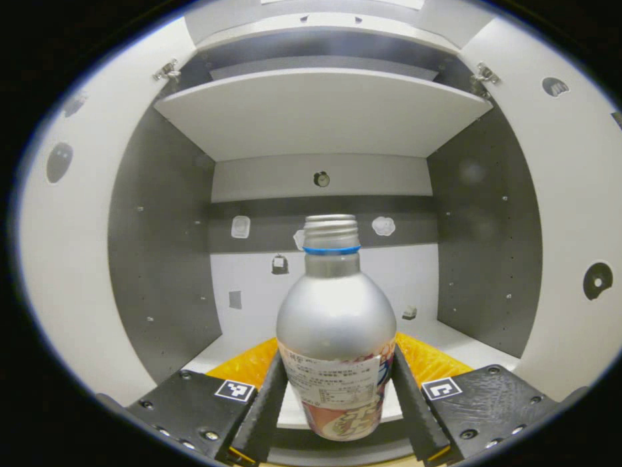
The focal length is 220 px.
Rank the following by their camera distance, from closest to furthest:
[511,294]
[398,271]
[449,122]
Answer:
[511,294] → [449,122] → [398,271]

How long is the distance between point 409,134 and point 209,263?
48.0cm

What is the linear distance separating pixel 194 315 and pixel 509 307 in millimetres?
502

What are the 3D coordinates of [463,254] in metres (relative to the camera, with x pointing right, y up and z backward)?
(0.275, -0.043, -0.313)

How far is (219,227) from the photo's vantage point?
408 millimetres

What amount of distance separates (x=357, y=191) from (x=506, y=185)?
0.281 meters

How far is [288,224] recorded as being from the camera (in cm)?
40.9

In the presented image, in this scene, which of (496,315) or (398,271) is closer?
(496,315)

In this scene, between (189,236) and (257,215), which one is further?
(257,215)

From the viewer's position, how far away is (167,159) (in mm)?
251

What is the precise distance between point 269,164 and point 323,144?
0.393ft

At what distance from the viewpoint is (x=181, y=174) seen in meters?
0.297

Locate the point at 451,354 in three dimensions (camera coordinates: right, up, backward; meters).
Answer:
(0.217, -0.224, -0.234)

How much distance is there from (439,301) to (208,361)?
486 millimetres

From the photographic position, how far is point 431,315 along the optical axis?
392mm

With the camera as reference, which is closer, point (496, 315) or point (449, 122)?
point (496, 315)

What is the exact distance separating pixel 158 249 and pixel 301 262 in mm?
258

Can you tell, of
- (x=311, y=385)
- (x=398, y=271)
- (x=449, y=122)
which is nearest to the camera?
(x=311, y=385)

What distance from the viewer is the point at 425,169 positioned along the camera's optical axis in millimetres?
419

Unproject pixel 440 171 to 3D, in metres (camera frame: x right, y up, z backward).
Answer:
(0.269, 0.153, -0.374)

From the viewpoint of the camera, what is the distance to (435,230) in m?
0.406

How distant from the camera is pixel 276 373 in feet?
0.293

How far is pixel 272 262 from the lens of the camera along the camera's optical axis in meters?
0.405
